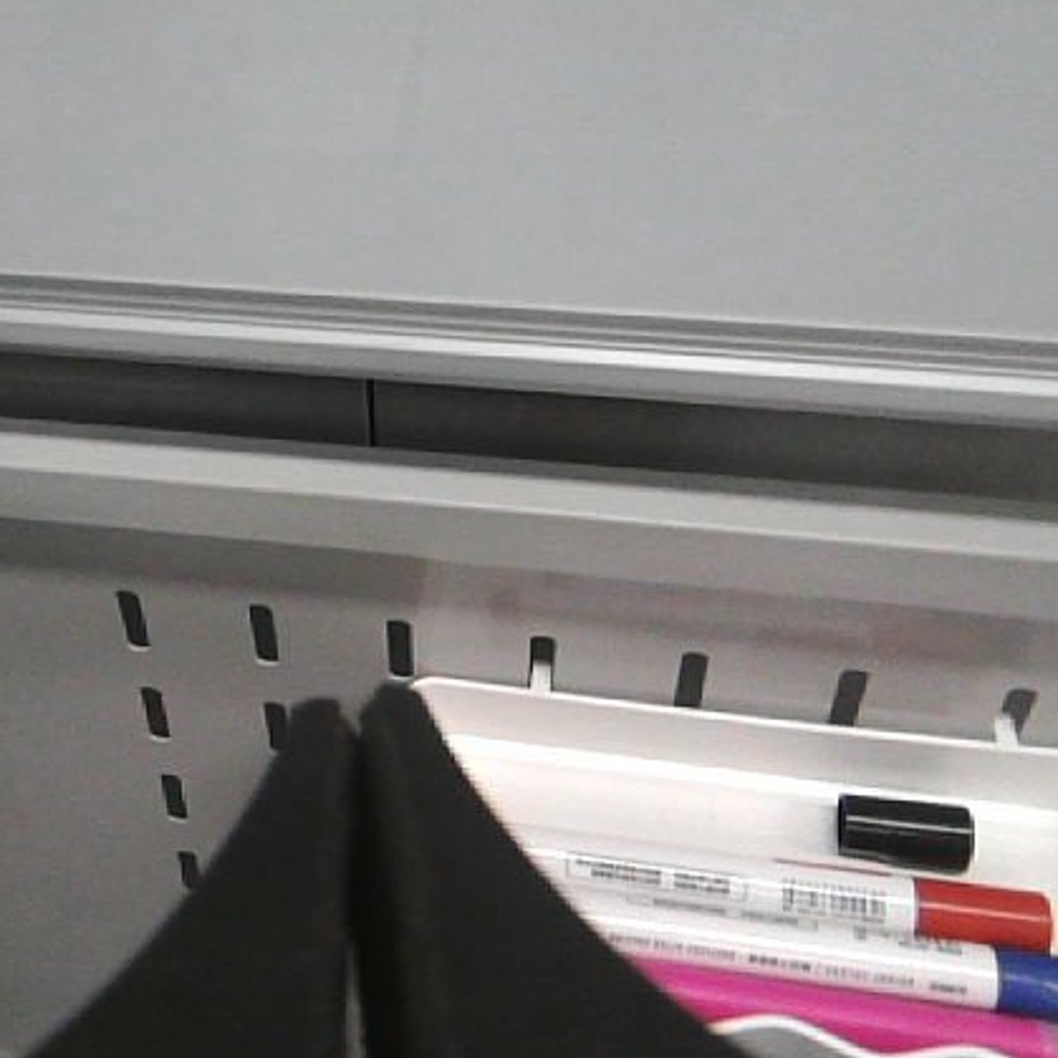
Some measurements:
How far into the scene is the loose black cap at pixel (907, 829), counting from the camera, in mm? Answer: 324 millimetres
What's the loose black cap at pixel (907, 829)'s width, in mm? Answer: 17 millimetres
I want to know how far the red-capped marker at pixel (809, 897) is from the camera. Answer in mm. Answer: 314 millimetres
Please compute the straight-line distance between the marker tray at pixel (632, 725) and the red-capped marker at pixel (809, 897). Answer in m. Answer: 0.061 metres
